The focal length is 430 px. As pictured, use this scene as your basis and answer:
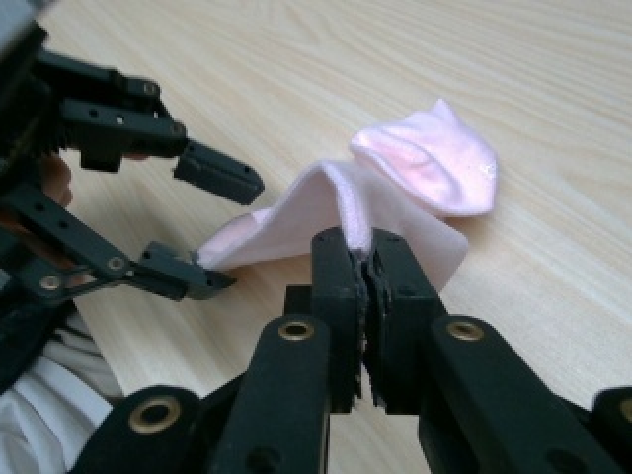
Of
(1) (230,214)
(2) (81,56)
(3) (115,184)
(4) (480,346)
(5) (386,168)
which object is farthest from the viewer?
(2) (81,56)

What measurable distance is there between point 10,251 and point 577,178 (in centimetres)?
25.8

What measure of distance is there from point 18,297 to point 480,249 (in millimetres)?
291

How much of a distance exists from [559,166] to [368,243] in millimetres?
182

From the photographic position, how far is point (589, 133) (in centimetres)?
23.8

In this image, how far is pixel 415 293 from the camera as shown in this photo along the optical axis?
77mm

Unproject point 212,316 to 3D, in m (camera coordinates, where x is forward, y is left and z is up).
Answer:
(0.223, 0.053, -0.041)

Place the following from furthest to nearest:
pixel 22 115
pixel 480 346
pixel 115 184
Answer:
pixel 115 184
pixel 22 115
pixel 480 346

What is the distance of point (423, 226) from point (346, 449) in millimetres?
99

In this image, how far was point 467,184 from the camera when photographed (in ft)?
0.693

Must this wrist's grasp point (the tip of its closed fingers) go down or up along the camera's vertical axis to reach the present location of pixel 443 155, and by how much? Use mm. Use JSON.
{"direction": "up", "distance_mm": 49}

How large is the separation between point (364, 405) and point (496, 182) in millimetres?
125

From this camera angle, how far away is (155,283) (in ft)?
0.585

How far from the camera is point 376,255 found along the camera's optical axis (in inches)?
3.69

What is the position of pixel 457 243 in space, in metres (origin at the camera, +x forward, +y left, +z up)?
(0.181, -0.060, -0.003)

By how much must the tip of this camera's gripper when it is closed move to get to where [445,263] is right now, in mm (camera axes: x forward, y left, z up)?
(69, -46, -5)

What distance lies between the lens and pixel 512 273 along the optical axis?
0.205 metres

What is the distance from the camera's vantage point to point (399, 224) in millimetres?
153

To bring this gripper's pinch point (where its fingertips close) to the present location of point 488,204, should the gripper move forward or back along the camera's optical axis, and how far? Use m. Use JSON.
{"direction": "forward", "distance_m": 0.092}

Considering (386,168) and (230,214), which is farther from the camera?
(230,214)

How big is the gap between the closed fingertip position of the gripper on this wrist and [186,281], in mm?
94

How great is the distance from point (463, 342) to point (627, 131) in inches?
9.28

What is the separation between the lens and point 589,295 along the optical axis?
0.193 m

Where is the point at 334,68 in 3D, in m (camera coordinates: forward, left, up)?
(0.308, -0.014, 0.121)

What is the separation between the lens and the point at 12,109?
0.160m

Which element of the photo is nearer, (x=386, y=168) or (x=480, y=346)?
(x=480, y=346)

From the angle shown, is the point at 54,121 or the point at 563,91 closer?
the point at 54,121
